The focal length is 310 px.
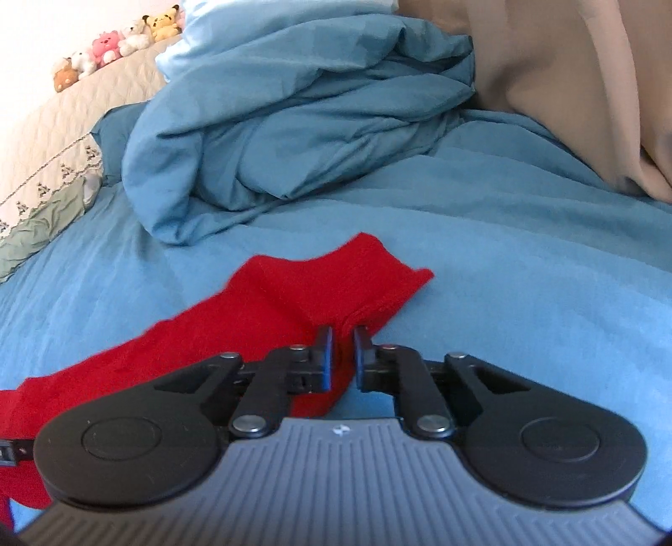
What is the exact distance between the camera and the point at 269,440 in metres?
0.054

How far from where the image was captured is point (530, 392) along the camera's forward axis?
2.46 inches

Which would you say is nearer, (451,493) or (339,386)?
(451,493)

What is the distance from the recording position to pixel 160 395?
6.2 cm

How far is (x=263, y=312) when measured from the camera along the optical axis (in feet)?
0.533

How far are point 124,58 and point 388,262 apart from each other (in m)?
1.589

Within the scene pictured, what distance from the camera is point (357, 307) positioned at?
0.495 feet

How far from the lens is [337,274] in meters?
0.169

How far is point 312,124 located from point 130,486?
32.7cm

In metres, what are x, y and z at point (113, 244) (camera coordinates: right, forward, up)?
(-0.366, 0.404, 0.036)

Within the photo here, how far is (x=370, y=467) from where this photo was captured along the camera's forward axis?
1.88 inches

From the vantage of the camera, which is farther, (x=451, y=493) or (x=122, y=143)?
(x=122, y=143)

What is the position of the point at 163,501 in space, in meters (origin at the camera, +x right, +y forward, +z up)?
(-0.030, 0.035, -0.040)

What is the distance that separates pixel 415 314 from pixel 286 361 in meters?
0.087

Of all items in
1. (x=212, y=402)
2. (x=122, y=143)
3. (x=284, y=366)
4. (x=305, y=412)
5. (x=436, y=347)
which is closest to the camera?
(x=212, y=402)

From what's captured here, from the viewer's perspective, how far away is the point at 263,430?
57mm

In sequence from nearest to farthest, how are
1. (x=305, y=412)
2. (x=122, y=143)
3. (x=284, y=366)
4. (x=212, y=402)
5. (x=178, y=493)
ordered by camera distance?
(x=178, y=493), (x=212, y=402), (x=284, y=366), (x=305, y=412), (x=122, y=143)

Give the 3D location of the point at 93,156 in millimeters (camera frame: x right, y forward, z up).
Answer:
(-1067, 961, 472)

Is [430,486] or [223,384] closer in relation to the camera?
[430,486]

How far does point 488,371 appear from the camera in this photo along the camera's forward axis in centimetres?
7.8

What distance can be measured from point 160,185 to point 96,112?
1.244 m

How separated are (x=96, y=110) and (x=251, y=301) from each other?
1.442 m

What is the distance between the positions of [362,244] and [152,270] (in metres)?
0.220
